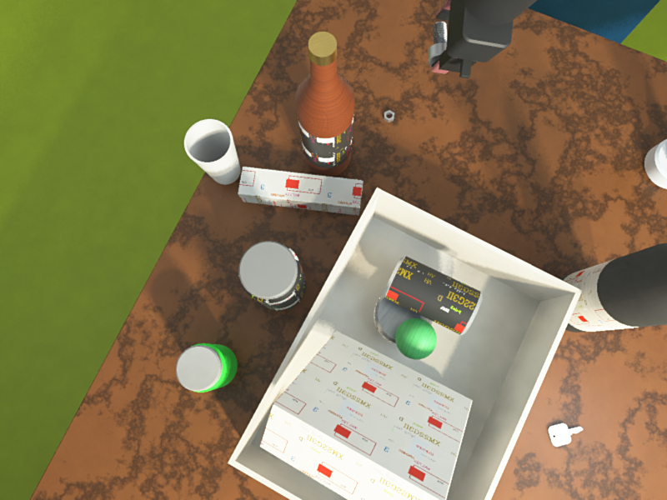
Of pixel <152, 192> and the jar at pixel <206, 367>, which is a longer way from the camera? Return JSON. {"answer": "pixel <152, 192>"}
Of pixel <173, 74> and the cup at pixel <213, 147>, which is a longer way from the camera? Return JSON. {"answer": "pixel <173, 74>"}
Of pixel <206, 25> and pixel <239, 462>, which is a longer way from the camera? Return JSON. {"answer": "pixel <206, 25>"}
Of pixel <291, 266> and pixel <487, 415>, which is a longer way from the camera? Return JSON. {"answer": "pixel <487, 415>"}
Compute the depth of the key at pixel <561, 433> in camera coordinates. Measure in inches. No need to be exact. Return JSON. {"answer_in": 29}
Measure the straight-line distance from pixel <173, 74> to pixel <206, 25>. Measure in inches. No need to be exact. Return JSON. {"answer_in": 8}
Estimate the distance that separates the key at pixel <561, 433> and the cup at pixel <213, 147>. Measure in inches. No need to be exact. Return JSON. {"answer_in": 26}
